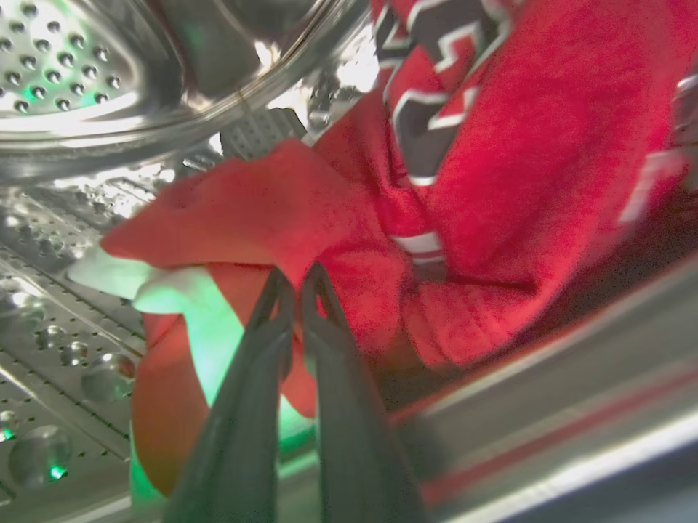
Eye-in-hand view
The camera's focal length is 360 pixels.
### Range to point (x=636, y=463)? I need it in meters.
about 0.085 m

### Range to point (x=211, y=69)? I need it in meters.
about 0.278 m

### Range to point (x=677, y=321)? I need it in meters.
about 0.093 m

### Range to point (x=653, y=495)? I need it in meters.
about 0.082 m

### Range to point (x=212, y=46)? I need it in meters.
about 0.265 m

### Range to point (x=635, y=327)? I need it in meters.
about 0.098 m

